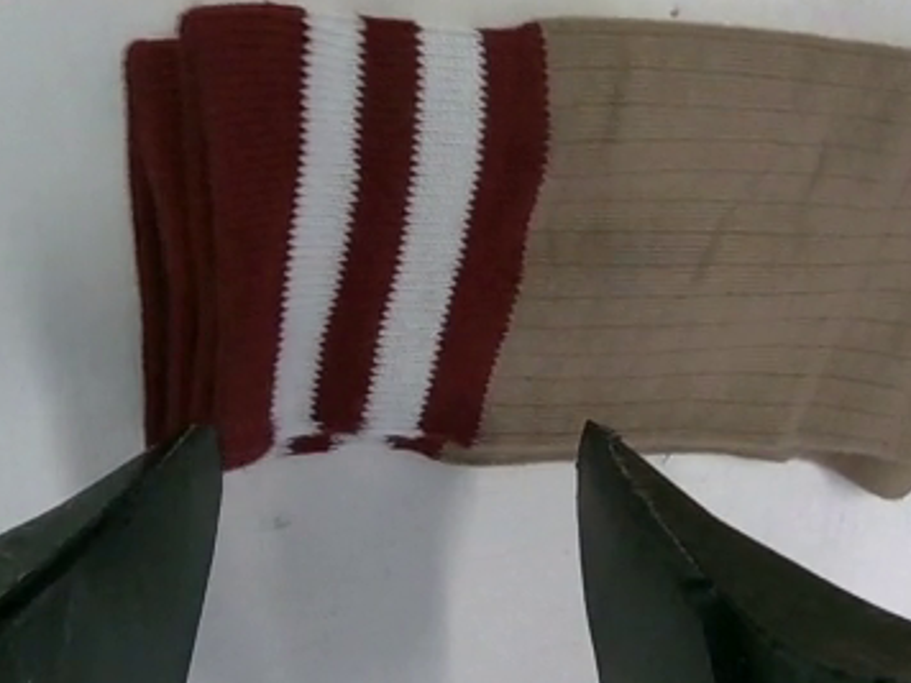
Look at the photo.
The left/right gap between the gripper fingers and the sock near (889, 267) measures 10 cm to the right.
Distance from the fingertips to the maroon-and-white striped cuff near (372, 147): 5 cm.
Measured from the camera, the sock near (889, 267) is 20 cm away.
